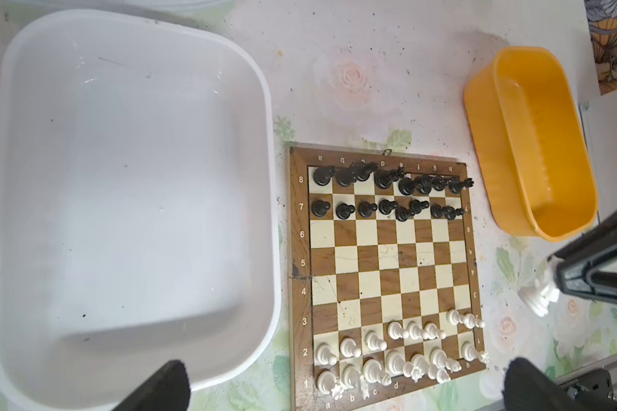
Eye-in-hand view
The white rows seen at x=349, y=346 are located 235 mm from the end effector's fingertips.
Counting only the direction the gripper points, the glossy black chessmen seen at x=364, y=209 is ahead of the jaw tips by 240 mm.
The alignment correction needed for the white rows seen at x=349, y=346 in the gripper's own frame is 4 mm to the right and 175 mm down.
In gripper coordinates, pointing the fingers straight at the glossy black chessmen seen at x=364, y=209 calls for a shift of 20 mm to the right and 80 mm down.
